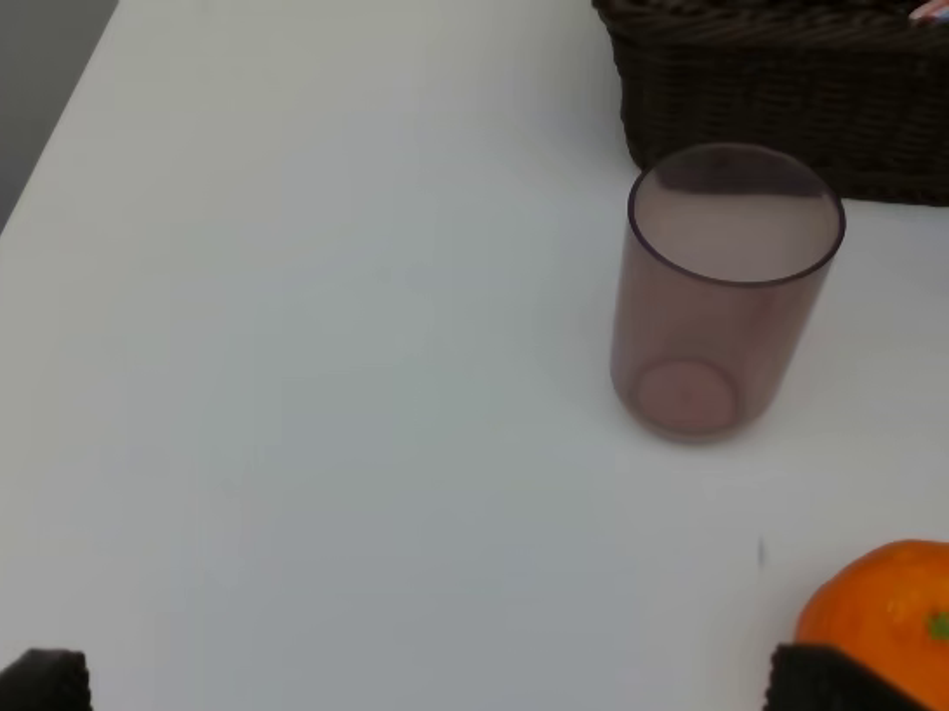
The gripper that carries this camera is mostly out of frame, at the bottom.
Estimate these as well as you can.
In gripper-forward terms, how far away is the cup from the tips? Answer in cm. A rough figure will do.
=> 26 centimeters
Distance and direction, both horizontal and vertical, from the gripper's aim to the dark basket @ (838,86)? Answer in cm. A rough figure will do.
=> right 16 centimeters, up 4 centimeters
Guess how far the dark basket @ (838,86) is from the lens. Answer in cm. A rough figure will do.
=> 39 centimeters
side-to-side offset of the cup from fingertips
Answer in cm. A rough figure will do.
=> right 11 centimeters
